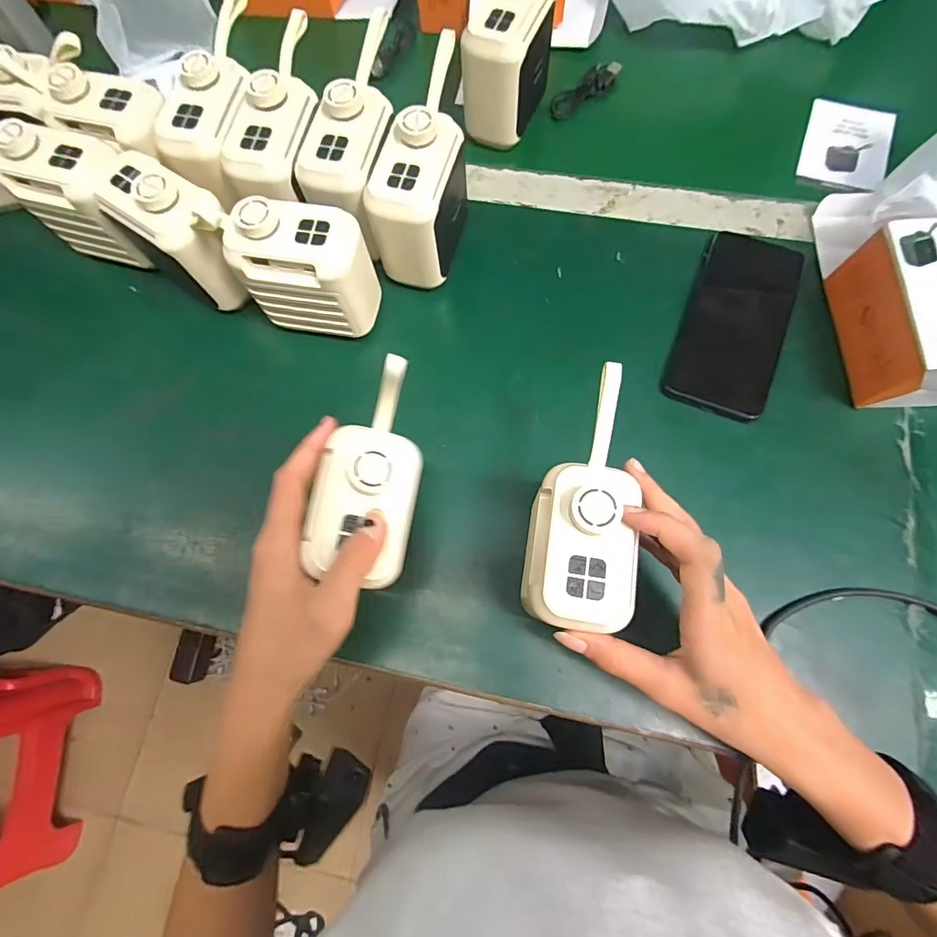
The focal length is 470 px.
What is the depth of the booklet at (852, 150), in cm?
41.8
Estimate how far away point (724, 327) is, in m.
0.358
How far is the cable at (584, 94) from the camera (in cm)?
44.7
